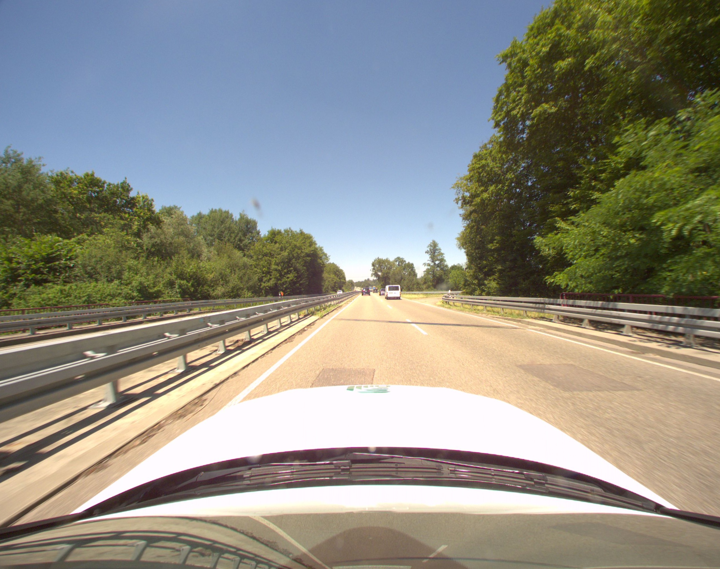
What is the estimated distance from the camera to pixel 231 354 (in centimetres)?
608

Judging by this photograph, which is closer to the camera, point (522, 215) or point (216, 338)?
point (216, 338)

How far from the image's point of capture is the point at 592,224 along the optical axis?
7.70 meters

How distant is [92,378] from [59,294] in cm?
2028

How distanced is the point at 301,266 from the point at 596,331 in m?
56.8

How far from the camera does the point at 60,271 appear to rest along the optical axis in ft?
65.2

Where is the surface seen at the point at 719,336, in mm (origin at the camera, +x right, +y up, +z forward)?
(6628, -992, 5031)

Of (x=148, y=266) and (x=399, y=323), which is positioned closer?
(x=399, y=323)

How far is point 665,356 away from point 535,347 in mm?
2284

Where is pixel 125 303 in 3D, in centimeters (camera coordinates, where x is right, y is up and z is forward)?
(-1420, -118, 1597)

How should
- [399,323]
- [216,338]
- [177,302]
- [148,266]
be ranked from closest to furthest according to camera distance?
[216,338] → [399,323] → [177,302] → [148,266]

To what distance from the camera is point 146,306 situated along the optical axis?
1761 centimetres

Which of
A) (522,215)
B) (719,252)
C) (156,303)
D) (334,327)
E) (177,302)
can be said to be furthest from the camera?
(177,302)

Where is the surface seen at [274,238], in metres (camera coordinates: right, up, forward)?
(-21.49, 10.44, 64.21)

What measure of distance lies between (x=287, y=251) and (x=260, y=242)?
699cm

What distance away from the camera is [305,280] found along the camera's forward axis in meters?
61.7

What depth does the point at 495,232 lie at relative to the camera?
62.9ft

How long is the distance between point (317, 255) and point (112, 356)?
65203 mm

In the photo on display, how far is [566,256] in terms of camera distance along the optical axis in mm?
11606

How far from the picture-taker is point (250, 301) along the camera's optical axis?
3489 centimetres

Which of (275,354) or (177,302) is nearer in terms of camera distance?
(275,354)

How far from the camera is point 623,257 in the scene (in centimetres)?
817

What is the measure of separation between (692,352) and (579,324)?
143 inches
